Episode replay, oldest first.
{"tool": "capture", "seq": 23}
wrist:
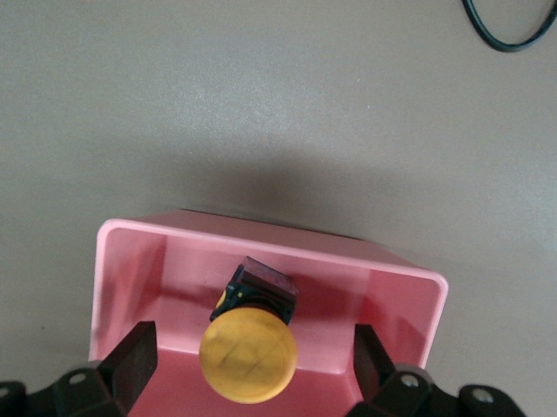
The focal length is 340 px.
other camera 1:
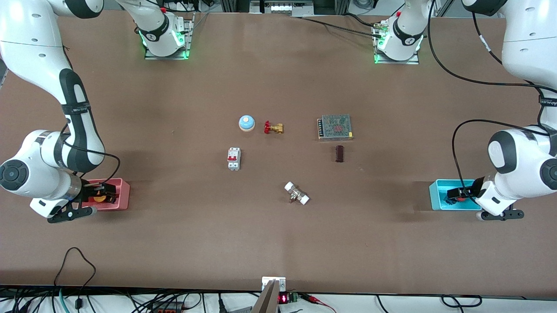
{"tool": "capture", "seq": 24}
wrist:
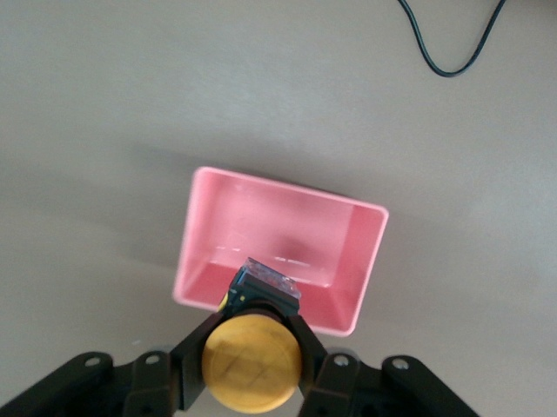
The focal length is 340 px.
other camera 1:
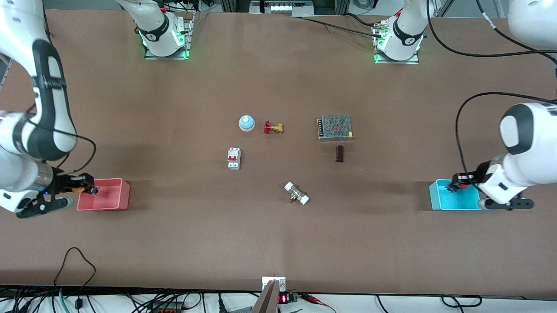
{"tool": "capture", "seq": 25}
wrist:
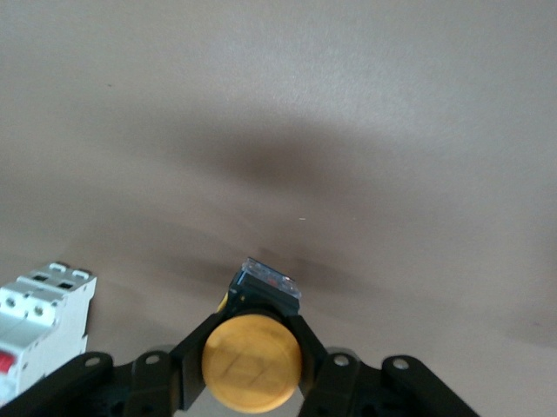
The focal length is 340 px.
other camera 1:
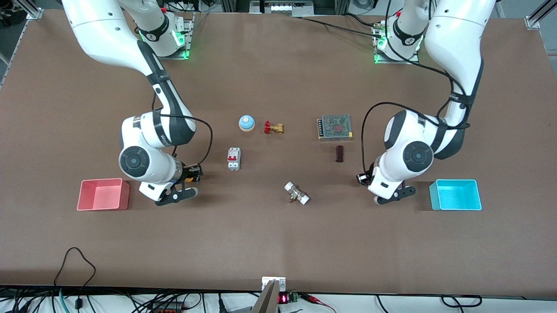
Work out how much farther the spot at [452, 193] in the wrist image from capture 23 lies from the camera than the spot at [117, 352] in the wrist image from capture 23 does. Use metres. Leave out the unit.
0.084

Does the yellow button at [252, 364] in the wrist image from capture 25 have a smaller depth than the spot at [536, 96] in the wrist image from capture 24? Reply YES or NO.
YES.

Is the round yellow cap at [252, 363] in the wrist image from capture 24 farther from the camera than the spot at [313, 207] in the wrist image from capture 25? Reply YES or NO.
NO.

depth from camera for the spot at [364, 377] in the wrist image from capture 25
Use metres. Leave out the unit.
0.107

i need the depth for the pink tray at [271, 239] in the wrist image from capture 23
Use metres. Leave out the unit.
0.150

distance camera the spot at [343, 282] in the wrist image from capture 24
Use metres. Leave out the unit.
0.317

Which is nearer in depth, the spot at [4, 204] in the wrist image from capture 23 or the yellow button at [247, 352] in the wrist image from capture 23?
yellow button at [247, 352] in the wrist image from capture 23

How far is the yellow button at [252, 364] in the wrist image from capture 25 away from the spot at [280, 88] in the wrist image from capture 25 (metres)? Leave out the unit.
0.149

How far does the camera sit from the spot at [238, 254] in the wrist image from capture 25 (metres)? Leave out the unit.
0.228

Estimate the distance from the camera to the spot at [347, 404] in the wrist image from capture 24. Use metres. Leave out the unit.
0.090

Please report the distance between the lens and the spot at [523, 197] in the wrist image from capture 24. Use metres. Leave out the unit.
0.320

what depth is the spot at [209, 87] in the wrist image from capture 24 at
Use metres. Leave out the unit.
0.296

